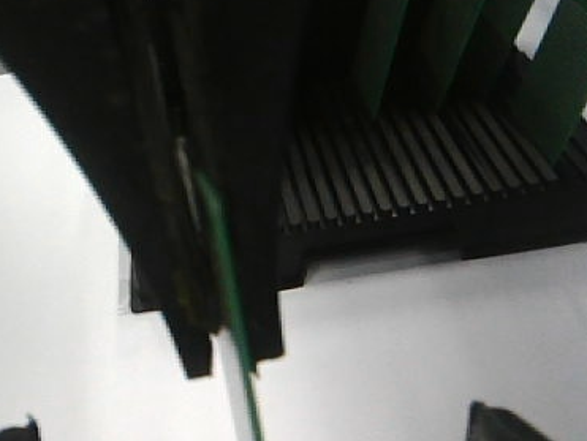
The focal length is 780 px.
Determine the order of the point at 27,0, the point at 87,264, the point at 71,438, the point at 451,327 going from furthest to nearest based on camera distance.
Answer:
the point at 87,264 > the point at 451,327 > the point at 71,438 > the point at 27,0

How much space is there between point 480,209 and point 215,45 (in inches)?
12.41

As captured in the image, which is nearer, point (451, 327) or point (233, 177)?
point (233, 177)

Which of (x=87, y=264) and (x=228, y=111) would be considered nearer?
(x=228, y=111)

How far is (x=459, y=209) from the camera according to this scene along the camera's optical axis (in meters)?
0.40

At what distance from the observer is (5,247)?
17.41 inches

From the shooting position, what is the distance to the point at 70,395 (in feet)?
1.20

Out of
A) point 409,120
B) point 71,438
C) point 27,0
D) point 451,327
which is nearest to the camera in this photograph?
point 27,0

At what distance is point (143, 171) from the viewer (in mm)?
110

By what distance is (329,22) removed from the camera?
488mm

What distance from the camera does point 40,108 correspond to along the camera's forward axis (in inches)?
4.18

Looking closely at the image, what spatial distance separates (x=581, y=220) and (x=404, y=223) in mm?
96

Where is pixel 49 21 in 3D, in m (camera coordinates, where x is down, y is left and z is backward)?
(-0.026, 0.031, -0.100)

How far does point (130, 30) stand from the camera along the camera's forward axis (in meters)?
0.10

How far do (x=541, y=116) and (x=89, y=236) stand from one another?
0.846ft

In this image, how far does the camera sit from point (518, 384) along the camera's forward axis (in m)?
0.36

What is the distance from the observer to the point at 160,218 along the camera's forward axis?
11.3 centimetres

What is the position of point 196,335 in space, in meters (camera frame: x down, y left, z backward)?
(0.018, 0.015, -0.120)

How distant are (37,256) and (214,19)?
36.1 cm

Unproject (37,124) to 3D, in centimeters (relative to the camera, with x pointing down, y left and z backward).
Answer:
(-6.6, 17.6, -52.9)

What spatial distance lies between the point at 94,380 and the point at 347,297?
134 millimetres

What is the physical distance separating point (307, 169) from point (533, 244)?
0.409 feet
